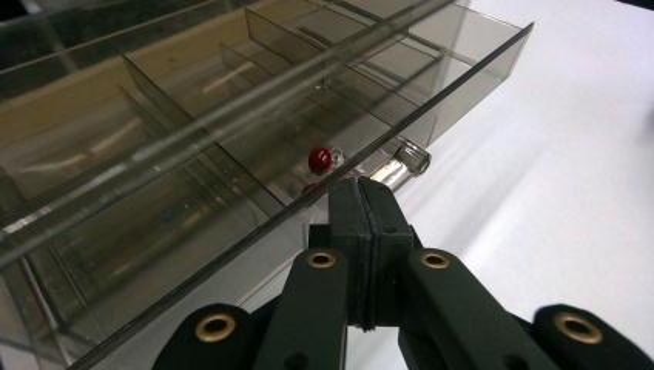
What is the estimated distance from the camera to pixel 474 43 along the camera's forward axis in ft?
0.623

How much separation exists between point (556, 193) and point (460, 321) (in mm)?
218

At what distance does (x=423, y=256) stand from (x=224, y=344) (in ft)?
0.141

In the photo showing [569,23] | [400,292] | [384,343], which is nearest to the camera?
[400,292]

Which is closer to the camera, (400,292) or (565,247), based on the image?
(400,292)

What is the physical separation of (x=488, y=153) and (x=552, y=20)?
245mm

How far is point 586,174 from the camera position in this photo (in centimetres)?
23.6

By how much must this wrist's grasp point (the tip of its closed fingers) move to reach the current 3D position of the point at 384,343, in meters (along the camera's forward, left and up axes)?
(0.053, -0.019, -0.071)

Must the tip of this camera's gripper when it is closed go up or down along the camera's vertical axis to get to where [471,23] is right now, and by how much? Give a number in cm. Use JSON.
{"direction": "up", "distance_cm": 9.8}

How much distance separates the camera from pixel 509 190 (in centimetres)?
22.7

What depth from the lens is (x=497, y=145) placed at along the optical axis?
9.97 inches

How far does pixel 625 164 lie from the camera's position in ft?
0.799

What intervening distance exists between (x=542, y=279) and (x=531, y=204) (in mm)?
54

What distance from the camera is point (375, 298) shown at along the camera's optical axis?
81 millimetres

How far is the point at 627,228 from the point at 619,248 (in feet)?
0.061

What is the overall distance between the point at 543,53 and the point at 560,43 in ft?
0.099

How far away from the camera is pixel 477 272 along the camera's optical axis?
0.626 ft

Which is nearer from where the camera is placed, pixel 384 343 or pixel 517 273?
pixel 384 343

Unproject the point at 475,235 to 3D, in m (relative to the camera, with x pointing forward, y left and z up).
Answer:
(0.206, -0.092, -0.031)

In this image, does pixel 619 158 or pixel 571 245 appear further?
pixel 619 158

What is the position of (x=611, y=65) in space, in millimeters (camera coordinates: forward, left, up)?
(321, -275, 116)

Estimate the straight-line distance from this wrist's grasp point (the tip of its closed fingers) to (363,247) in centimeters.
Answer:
3.6

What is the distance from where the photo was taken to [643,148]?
0.830ft

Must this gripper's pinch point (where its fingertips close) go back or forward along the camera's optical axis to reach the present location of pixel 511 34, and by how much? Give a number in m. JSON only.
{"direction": "forward", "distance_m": 0.058}

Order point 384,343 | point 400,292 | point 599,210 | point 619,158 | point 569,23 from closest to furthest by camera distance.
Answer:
point 400,292, point 384,343, point 599,210, point 619,158, point 569,23

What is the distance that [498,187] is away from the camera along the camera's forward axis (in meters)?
0.229

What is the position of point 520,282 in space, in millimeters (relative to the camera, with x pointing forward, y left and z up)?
(187, -109, -55)
